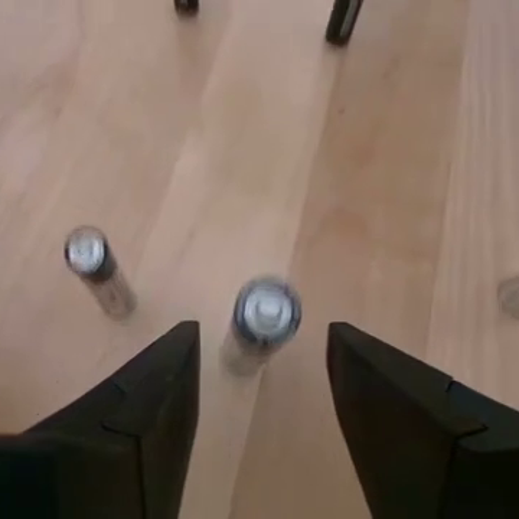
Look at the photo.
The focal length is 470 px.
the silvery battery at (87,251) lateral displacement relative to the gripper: 4.2 centimetres left
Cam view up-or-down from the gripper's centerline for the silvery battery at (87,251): up
